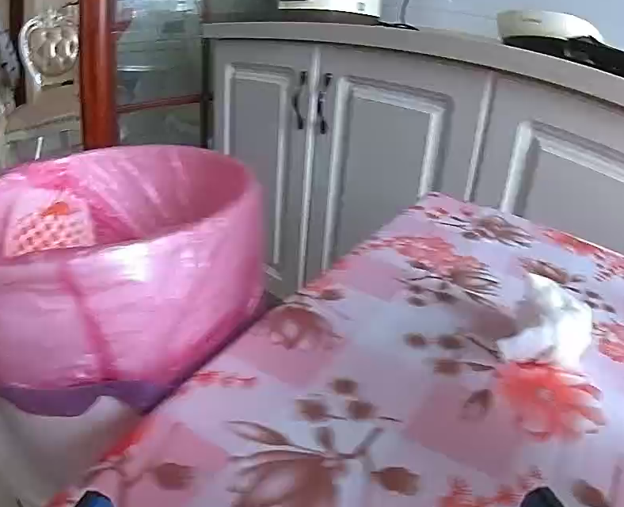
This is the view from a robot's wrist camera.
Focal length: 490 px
Looking through the camera, the pink-lined bin located at (99, 266) is about 22.0 cm away.
From the viewpoint of this photo, the spot at pixel (431, 158) is 84.0 cm away.
From where the picture was taken, the spot at pixel (161, 291) is about 24.1 cm away.
Ranking the spot at pixel (435, 28) and the spot at pixel (542, 482) by depth, the farther comes out as the spot at pixel (435, 28).
The spot at pixel (161, 291) and the pink-lined bin located at (99, 266) sit about 3.6 cm from each other.
Between the spot at pixel (435, 28) and the spot at pixel (542, 482), the distance is 142.6 cm.
